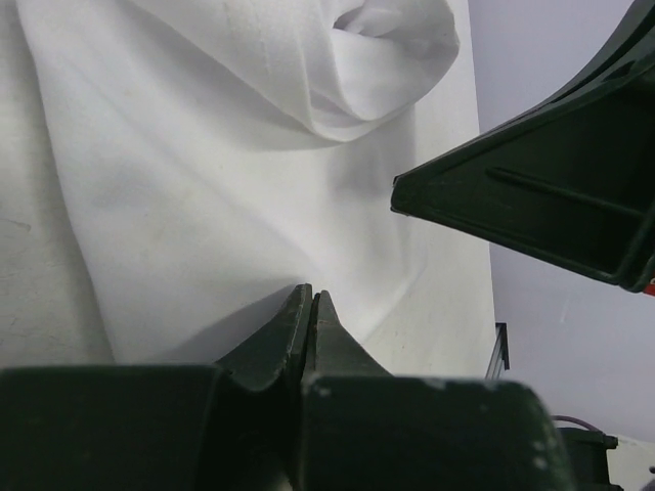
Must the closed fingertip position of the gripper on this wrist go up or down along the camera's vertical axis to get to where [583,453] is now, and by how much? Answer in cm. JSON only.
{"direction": "down", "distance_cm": 19.7}

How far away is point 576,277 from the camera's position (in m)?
0.670

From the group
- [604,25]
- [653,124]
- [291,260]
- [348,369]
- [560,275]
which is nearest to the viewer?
[348,369]

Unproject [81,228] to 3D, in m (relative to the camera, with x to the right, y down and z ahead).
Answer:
(-0.058, -0.005, 0.095)

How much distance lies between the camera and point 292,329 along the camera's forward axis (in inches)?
3.93

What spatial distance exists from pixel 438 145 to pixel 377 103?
0.236 metres

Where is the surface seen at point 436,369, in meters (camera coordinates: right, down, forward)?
(0.101, 0.108, 0.364)

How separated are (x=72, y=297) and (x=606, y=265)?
0.512 feet

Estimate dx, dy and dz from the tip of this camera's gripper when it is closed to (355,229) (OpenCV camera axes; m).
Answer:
(0.021, -0.028, 0.067)

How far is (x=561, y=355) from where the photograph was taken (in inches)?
28.12

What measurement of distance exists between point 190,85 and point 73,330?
0.259ft

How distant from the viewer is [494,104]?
2.168ft

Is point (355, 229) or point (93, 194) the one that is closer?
point (93, 194)

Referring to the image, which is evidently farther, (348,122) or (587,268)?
(348,122)

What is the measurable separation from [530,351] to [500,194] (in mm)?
714

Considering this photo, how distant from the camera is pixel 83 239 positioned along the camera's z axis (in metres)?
0.095

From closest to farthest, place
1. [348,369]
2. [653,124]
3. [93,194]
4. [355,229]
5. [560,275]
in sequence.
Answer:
[348,369]
[93,194]
[653,124]
[355,229]
[560,275]

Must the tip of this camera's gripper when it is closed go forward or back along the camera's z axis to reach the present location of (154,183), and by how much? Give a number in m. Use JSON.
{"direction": "back", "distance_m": 0.039}

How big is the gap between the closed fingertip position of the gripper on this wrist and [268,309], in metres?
0.018

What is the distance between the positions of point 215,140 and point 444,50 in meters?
0.155

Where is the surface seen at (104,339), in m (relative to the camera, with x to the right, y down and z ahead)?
(-0.057, 0.023, 0.103)

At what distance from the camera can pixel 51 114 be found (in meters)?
0.088

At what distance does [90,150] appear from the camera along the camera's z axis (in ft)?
0.310

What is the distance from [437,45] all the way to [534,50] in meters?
0.517

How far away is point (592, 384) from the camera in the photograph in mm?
700

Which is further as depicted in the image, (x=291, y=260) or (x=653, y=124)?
(x=291, y=260)

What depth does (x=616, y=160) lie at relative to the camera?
123 millimetres
